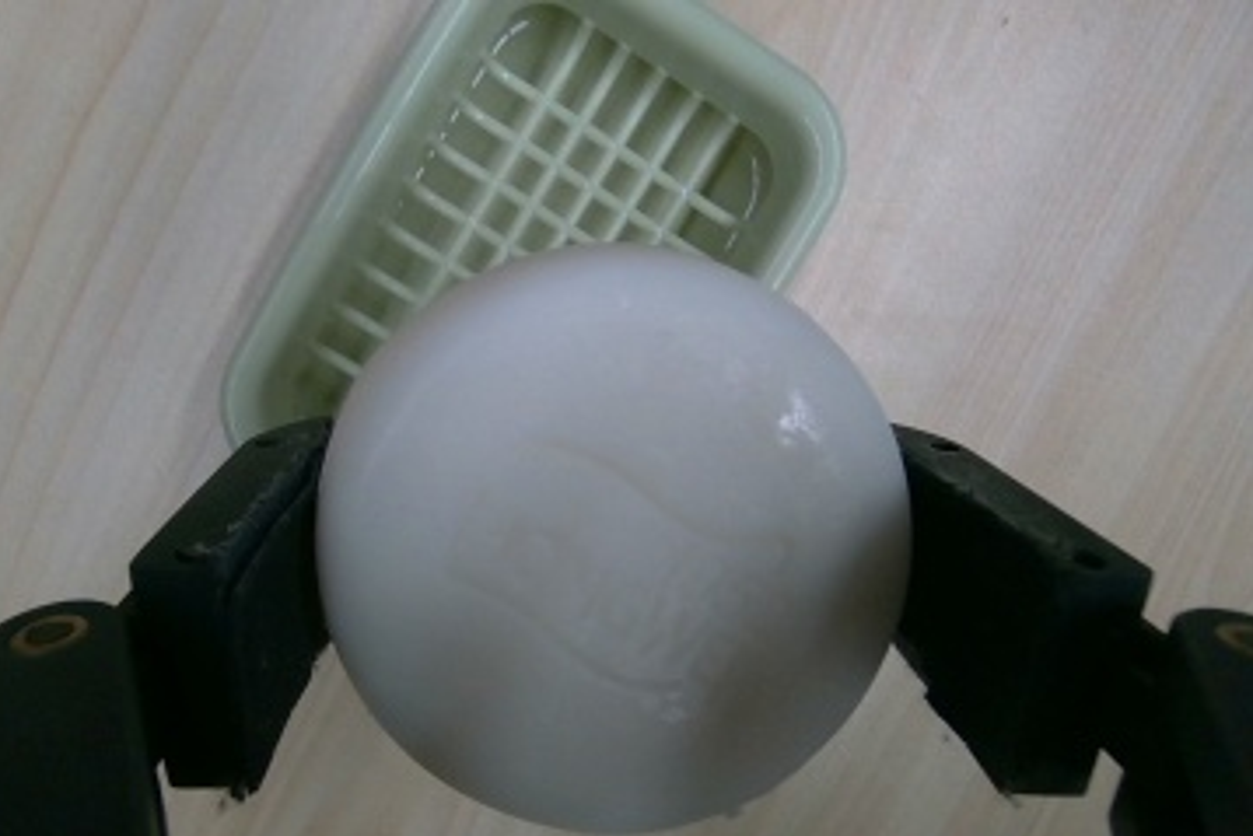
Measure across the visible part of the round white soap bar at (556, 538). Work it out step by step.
Physical size ≈ 6.2 cm
Edges: (320, 538), (908, 538)
Size in the image = 908 − 320 = 588 px
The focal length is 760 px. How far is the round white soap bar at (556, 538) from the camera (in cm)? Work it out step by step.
Distance = focal length × physical size ÷ size in the image = 760 × 6.2 ÷ 588 = 8.0 cm
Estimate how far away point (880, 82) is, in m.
0.175
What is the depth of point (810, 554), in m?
0.076
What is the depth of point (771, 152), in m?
0.151
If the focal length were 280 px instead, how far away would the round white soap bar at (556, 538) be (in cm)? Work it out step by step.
Distance = focal length × physical size ÷ size in the image = 280 × 6.2 ÷ 588 = 3.0 cm
